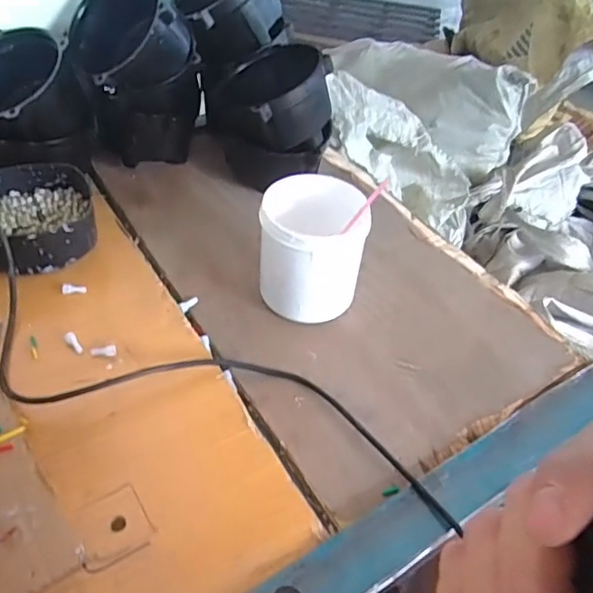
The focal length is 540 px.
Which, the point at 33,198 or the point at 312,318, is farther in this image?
the point at 33,198

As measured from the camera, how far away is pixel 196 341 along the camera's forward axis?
0.487 m

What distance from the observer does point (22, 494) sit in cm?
36.8

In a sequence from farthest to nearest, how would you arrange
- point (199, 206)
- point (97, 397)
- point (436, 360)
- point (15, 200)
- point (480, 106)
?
point (480, 106) → point (199, 206) → point (15, 200) → point (436, 360) → point (97, 397)

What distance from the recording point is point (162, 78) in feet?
1.906

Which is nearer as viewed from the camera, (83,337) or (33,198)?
(83,337)

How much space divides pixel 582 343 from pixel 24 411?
3.685 feet

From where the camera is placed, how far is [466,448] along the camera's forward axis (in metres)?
0.433

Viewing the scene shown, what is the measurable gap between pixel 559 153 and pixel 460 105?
13.79 inches

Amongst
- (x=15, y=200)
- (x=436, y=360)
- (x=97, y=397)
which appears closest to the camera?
(x=97, y=397)

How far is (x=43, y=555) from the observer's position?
344 millimetres

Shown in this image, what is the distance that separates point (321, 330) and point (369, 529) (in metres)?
0.188

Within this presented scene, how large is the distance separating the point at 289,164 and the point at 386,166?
30.1 centimetres

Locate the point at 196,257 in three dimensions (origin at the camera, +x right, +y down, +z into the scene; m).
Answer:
(-0.106, -0.042, 0.576)

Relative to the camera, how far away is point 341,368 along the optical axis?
47.7 centimetres

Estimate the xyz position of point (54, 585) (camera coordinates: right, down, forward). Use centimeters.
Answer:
(-14.9, 17.7, 33.4)

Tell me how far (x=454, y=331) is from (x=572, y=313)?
2.788 feet

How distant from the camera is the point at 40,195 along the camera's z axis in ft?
1.896

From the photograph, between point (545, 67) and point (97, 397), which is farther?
point (545, 67)

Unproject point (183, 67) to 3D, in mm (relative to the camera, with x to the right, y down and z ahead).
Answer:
(-123, -251, 596)

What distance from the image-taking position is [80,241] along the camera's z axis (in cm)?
52.6

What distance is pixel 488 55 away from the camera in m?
1.832

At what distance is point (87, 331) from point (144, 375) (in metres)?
0.074
